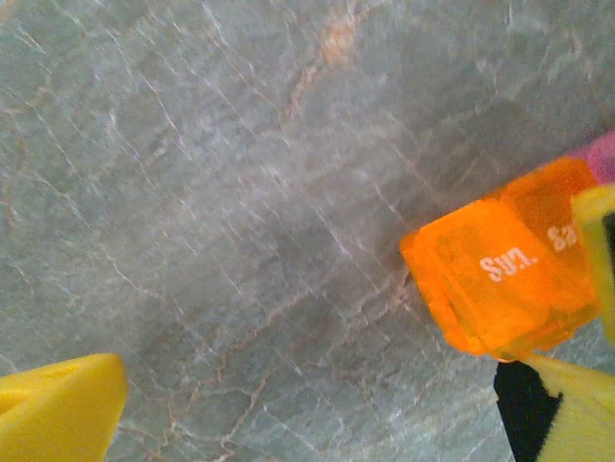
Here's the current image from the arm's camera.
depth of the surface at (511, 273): 0.100 m
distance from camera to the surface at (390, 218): 0.129 m
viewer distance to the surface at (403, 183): 0.129 m
